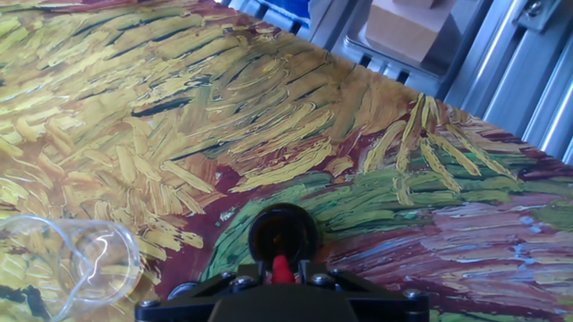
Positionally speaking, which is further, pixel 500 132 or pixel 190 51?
pixel 190 51

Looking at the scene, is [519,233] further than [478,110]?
No

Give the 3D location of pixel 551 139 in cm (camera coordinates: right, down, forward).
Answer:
(24.1, -1.6, 37.3)

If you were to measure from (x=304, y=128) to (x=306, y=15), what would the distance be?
113 mm

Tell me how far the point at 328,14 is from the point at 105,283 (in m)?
0.342

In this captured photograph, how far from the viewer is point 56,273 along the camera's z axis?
0.393 m

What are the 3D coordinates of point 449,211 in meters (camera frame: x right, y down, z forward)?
(0.146, 0.050, 0.369)

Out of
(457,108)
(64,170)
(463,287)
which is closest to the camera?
(463,287)

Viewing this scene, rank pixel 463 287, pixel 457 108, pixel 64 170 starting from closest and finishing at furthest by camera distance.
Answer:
pixel 463 287, pixel 457 108, pixel 64 170

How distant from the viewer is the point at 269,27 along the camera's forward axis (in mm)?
416

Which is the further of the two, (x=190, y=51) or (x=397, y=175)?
(x=190, y=51)

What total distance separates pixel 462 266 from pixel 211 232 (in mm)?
231

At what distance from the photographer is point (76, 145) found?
0.413 meters

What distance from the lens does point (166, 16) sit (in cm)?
42.8

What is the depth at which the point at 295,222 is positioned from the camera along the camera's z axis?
11.12 inches

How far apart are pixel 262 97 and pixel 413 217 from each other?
0.606 ft

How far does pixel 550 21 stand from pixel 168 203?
0.409m

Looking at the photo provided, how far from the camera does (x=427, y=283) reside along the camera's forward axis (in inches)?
14.22

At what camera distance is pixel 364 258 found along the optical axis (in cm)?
37.0

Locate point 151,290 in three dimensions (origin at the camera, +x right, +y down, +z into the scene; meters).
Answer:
(-0.130, 0.126, 0.383)

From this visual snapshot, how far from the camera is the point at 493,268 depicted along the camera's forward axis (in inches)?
14.09

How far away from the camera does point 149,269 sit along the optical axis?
0.387 metres

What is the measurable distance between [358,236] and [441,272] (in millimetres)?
78
